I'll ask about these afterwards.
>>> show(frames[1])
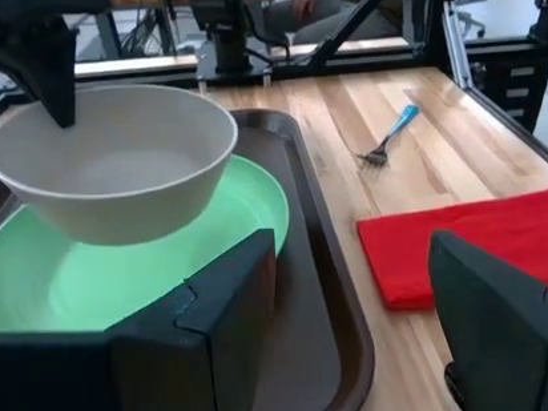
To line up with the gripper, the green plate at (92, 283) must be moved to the right in this image.
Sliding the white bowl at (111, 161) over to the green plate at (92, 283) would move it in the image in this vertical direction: down.
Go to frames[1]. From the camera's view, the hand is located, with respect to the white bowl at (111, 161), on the right.
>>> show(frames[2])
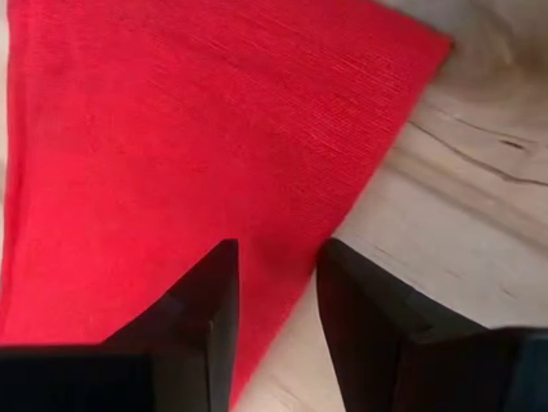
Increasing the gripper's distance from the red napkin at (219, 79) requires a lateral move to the right.
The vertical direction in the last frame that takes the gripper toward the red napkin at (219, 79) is up.
